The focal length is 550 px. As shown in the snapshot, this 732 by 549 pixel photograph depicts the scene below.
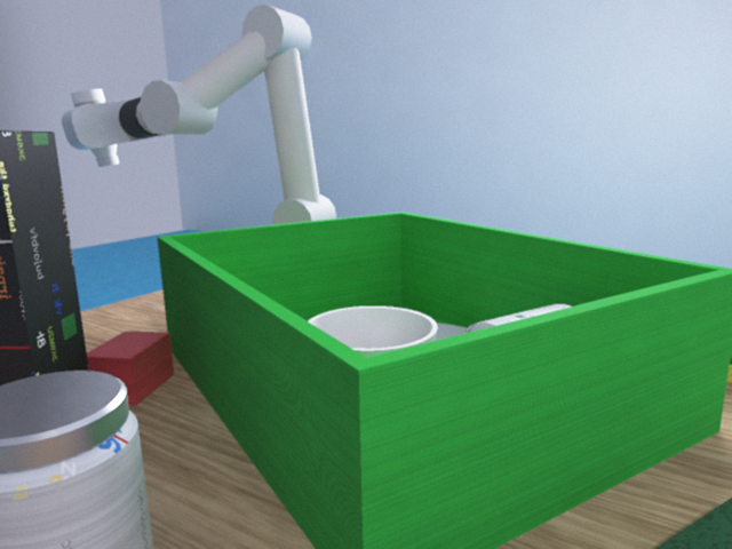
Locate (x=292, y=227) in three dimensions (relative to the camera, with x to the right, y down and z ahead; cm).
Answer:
(-8.3, -5.3, 62.1)

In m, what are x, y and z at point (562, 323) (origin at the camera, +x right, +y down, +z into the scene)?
(0.101, 0.025, 0.285)

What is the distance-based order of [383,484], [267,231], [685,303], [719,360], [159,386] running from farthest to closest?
[267,231], [159,386], [719,360], [685,303], [383,484]

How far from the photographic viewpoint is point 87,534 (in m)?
0.23

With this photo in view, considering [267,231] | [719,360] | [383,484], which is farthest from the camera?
[267,231]

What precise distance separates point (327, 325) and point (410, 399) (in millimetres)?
173

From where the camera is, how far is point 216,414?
442 mm

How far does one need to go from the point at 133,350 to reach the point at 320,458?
0.26m

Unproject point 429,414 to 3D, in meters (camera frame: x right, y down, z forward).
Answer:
(0.028, 0.063, 0.249)

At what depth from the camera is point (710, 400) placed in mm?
385

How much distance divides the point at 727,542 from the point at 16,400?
0.33 m

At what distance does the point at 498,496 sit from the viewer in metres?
0.28

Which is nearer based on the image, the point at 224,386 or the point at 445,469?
the point at 445,469

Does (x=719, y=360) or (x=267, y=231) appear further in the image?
(x=267, y=231)

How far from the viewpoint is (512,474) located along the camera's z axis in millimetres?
288

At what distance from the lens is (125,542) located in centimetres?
25.0

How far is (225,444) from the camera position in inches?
15.66

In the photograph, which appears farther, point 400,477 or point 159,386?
point 159,386

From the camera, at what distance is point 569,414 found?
303 millimetres

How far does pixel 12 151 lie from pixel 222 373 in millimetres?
197

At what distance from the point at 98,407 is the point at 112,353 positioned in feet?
0.78

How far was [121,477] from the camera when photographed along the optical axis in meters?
0.25

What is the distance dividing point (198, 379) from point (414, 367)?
0.985 feet
